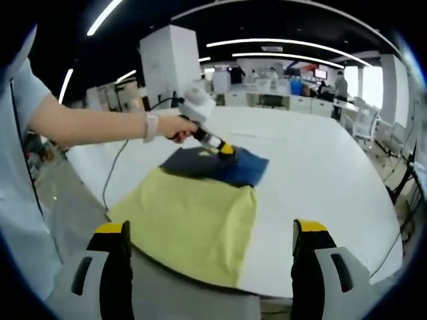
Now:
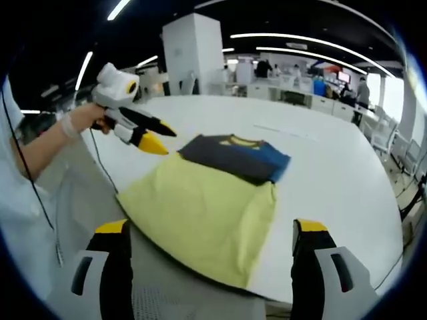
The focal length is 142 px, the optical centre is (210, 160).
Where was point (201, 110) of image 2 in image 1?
hidden
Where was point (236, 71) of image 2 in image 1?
[213, 80]
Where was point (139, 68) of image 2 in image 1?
[118, 83]
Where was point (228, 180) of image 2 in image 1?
[209, 188]
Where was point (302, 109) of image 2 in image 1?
[280, 111]
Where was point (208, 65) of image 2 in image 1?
[185, 76]
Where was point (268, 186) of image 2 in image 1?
[247, 190]
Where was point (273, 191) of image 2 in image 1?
[252, 194]
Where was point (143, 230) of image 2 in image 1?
[134, 243]
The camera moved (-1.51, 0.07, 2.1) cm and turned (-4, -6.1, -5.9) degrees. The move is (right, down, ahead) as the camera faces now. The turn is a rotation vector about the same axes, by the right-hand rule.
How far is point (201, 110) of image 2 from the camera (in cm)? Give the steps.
Match in image 1: hidden, so can't triangulate
Estimated depth ≈ 89.5 cm
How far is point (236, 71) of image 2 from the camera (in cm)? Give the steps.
Match in image 1: (213, 80)
Lens distortion: too large to triangulate
Estimated depth ≈ 220.8 cm
